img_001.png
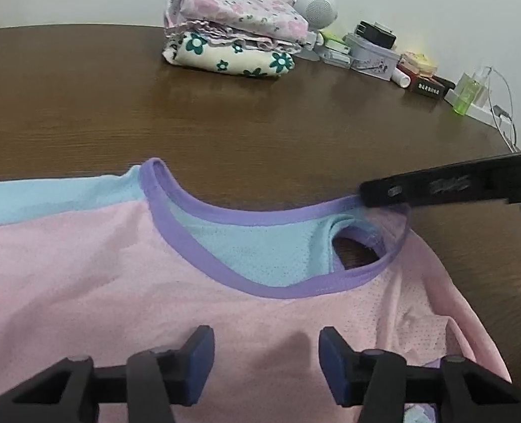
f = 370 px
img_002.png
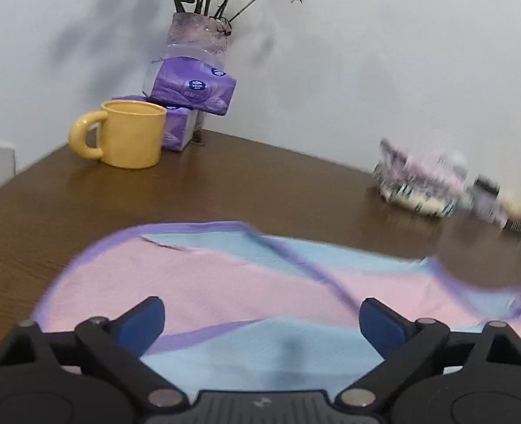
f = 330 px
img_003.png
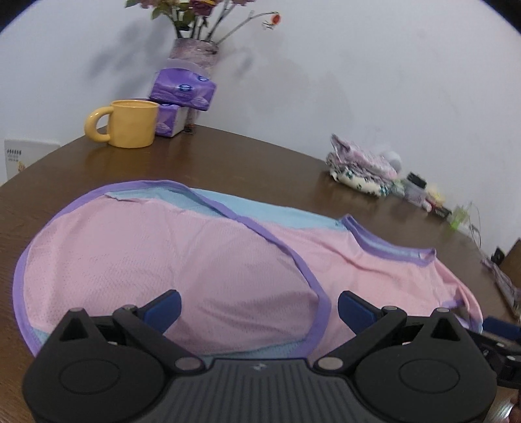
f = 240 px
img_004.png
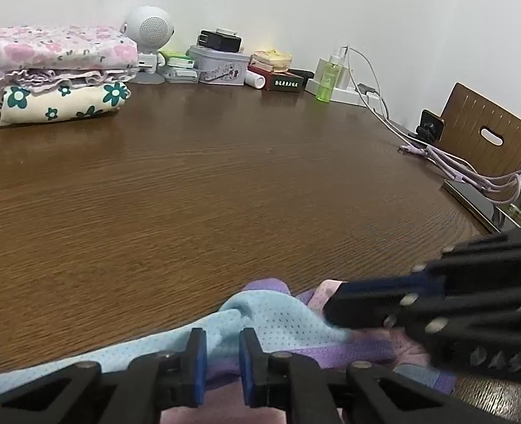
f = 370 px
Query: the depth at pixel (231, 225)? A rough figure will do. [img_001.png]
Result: 23 cm
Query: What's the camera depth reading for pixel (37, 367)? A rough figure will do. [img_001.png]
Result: 13 cm
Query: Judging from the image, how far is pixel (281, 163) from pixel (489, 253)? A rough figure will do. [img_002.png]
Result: 46 cm
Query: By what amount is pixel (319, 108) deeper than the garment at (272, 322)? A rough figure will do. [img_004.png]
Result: 52 cm
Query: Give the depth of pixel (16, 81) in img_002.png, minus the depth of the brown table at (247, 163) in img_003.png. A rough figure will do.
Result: 19 cm
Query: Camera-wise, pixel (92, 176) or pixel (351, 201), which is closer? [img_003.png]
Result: Pixel (92, 176)
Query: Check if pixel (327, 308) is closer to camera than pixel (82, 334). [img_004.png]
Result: No
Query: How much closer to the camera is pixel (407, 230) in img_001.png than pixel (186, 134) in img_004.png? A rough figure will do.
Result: 13 cm
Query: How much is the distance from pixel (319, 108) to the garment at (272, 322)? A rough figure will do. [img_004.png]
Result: 59 cm
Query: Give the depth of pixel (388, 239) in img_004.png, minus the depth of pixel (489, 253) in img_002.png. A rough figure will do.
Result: -22 cm
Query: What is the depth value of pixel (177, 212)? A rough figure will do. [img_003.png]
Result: 25 cm
